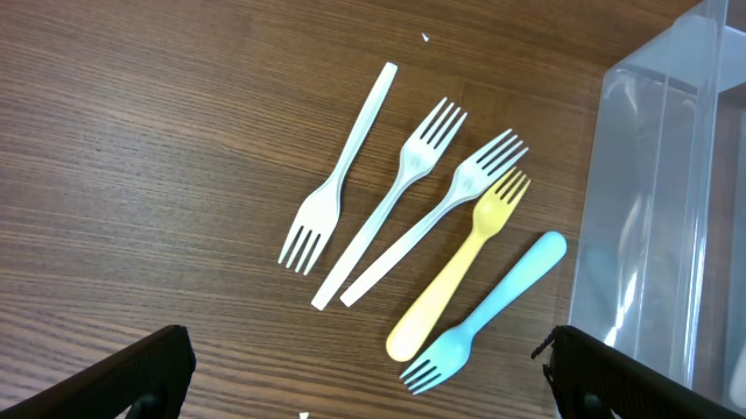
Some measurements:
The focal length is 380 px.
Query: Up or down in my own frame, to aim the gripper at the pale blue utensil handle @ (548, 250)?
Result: down
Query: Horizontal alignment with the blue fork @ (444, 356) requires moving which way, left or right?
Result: right
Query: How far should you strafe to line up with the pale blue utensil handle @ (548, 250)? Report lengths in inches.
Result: right by 5in
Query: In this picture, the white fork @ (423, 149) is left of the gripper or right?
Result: right
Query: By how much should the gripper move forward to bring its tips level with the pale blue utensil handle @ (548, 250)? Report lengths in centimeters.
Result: 17cm
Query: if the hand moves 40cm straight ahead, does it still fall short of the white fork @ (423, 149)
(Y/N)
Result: N
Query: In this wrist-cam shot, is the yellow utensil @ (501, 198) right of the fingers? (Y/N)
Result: Y
